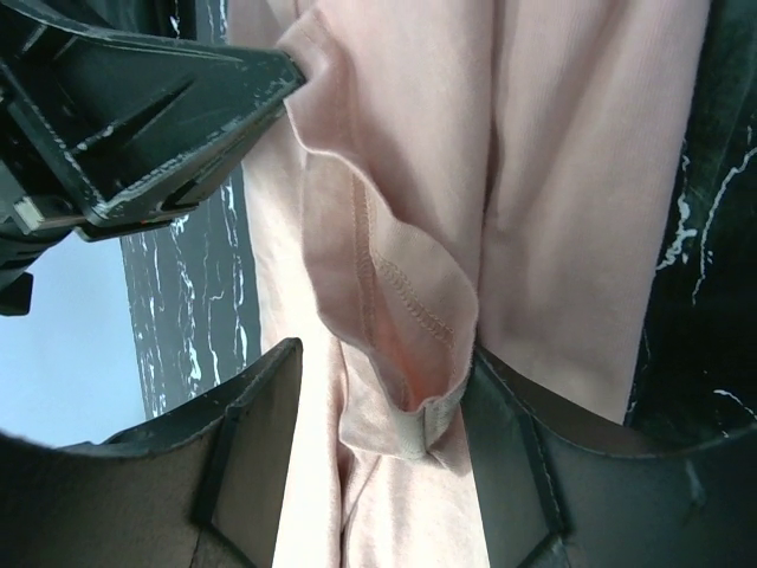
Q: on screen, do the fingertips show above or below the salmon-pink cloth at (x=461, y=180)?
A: below
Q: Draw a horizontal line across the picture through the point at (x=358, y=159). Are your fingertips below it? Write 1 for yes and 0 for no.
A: 1
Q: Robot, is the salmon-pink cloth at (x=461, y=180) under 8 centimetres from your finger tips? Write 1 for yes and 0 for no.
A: 1
